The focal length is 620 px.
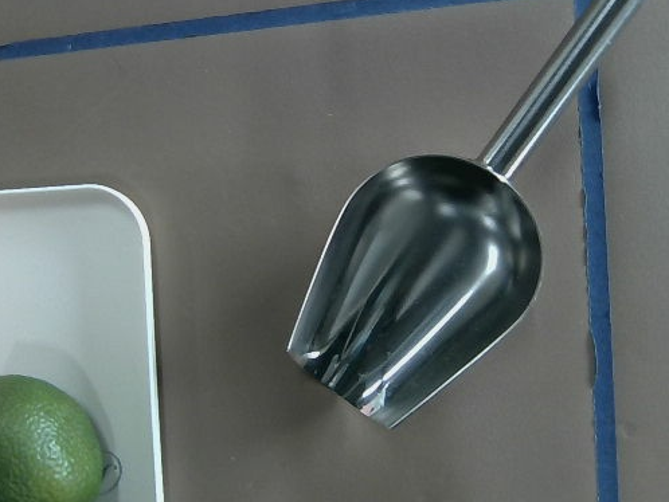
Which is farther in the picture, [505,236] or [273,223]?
[273,223]

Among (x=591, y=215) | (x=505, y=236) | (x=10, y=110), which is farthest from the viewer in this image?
(x=10, y=110)

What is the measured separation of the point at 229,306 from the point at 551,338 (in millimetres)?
177

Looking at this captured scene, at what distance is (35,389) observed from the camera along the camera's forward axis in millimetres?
340

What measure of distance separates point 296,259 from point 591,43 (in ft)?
0.599

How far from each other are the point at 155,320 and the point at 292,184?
0.115m

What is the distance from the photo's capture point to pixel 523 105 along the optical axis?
27.9cm

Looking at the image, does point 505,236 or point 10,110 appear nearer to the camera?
point 505,236

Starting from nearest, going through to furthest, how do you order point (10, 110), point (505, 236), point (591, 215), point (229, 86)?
1. point (505, 236)
2. point (591, 215)
3. point (229, 86)
4. point (10, 110)

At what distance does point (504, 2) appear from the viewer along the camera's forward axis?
31.9 centimetres

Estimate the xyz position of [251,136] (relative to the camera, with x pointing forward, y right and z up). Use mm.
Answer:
(347, -47, 65)

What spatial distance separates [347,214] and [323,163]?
0.166 ft

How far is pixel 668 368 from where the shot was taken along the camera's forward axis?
12.69 inches

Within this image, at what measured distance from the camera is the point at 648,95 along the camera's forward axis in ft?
1.026

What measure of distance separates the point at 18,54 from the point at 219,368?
0.227 meters

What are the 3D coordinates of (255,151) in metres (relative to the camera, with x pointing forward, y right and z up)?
(0.348, -0.045, 0.057)

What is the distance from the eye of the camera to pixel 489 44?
0.322 meters

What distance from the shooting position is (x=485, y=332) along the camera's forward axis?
0.309 meters

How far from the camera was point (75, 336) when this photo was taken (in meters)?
0.367

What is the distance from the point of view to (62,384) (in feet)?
1.216

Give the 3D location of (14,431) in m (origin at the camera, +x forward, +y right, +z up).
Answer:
(0.323, -0.167, -0.094)

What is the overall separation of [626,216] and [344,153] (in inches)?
5.86
